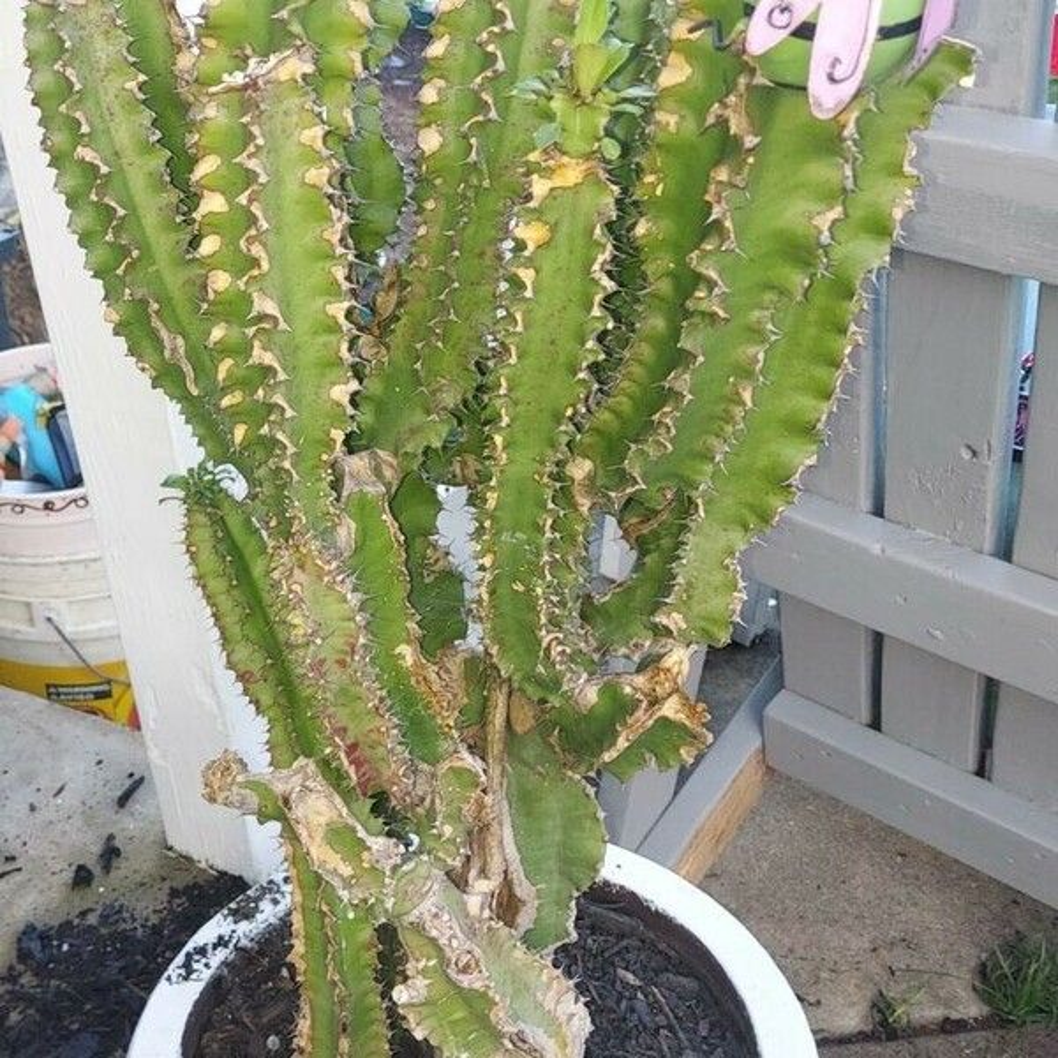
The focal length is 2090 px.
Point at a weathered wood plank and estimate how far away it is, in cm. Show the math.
Pixel: (946, 466)
Opposite edges: (935, 755), (956, 265)
Apparent size = sqrt((956 - 935)^2 + (755 - 265)^2) = 490 px
Real size: about 52.0 cm
Depth = focal length * real size / apparent size = 2090 * 52.0 / 490 = 221.8 cm
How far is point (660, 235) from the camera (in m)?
1.397
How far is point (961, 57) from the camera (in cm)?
130.0
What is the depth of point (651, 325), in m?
1.432
